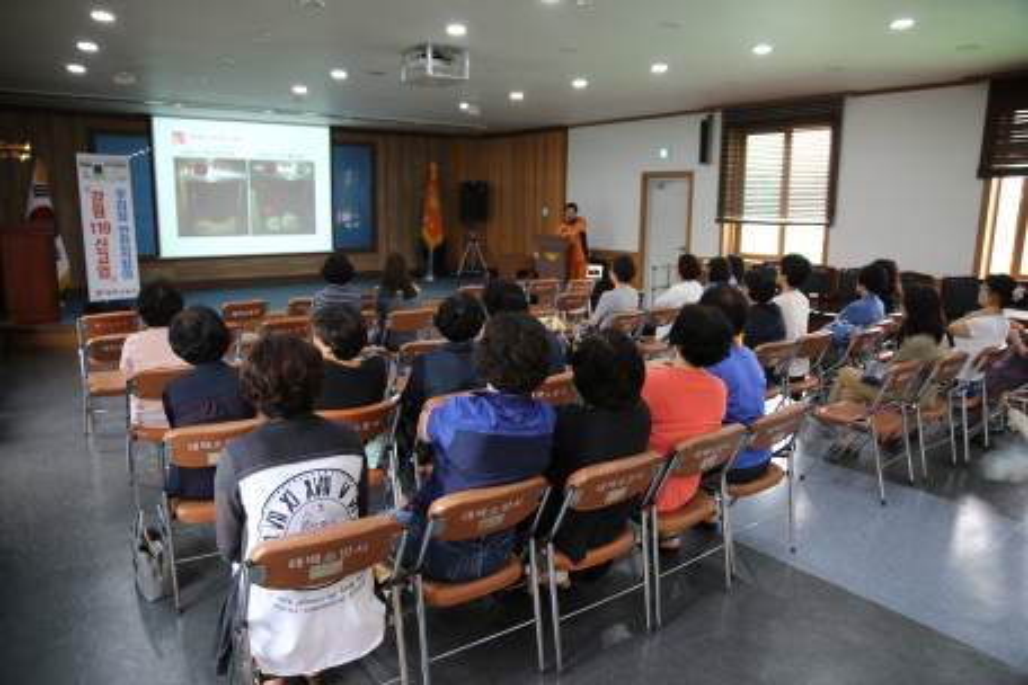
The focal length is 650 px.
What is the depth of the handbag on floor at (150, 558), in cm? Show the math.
Edges: (148, 526), (155, 600)
True span ~ 32.1 cm
Span in pixels = sqrt((155 - 148)**2 + (600 - 526)**2) = 74 px
Distance from the camera = focal length * true span / span in pixels = 650 * 32.1 / 74 = 282.0 cm
